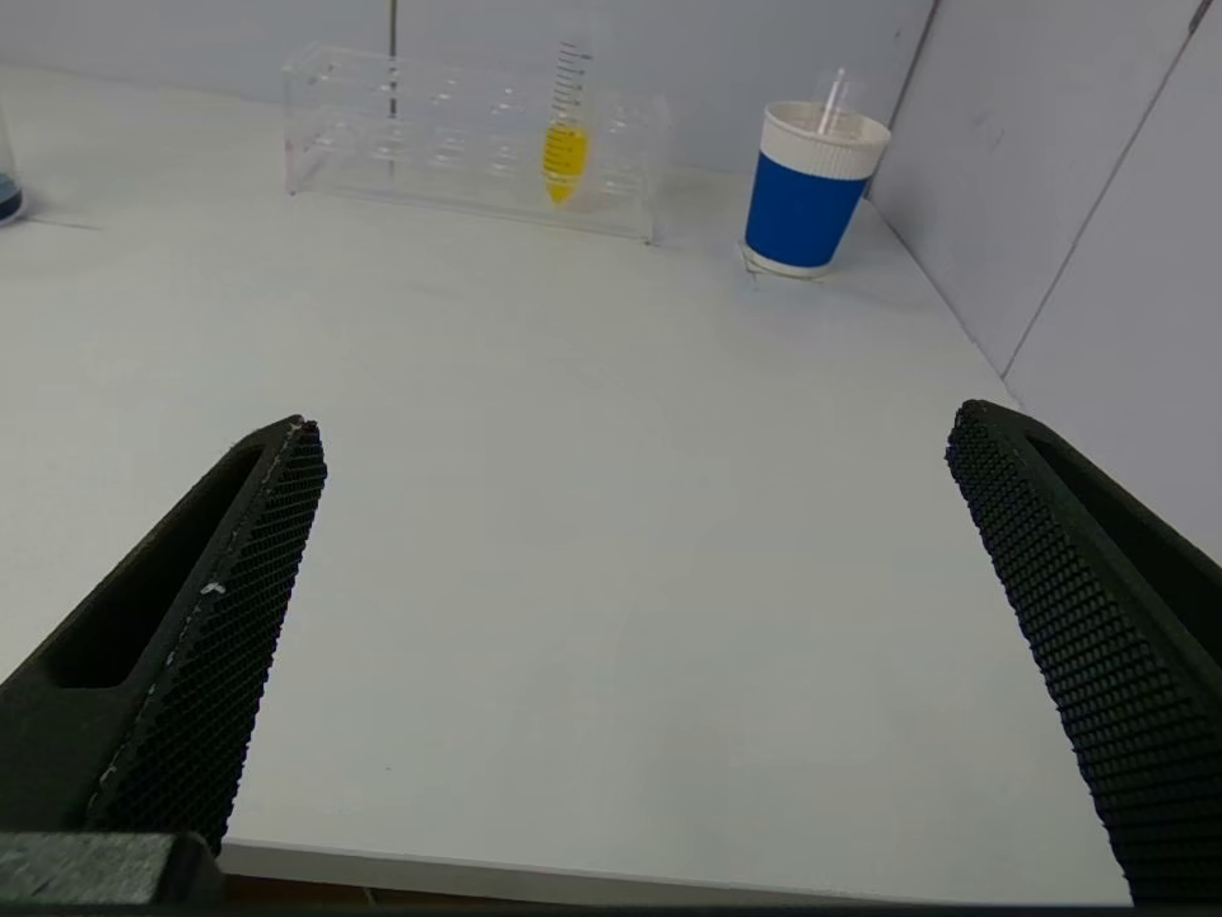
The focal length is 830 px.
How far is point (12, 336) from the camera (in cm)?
35.5
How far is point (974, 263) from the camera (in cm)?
51.1
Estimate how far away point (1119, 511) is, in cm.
9.8
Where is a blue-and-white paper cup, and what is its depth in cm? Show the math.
Location: (817, 167)
Endpoints: (799, 276), (825, 134)
Apparent size = √((825 − 799)² + (276 − 134)²) = 144 px
True size ≈ 8.6 cm
Distance = focal length × true size ÷ apparent size = 830 × 8.6 ÷ 144 = 49.6 cm
